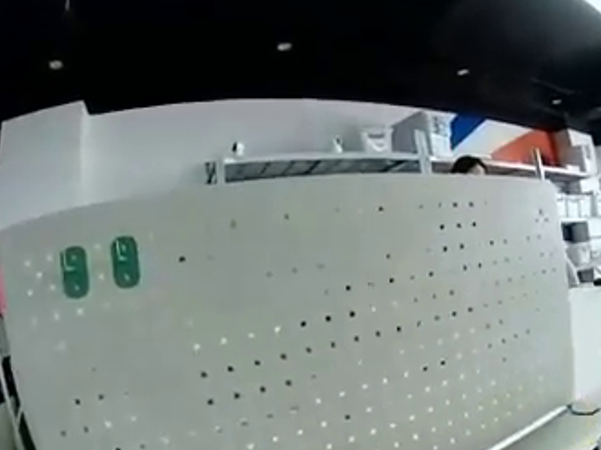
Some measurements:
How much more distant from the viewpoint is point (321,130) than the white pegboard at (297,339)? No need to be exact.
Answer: about 2.92 m
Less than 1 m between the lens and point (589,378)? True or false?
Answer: true
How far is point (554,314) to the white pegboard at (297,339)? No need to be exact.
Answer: about 0.39 m
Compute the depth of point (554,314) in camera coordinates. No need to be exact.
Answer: about 0.46 m
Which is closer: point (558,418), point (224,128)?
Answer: point (558,418)
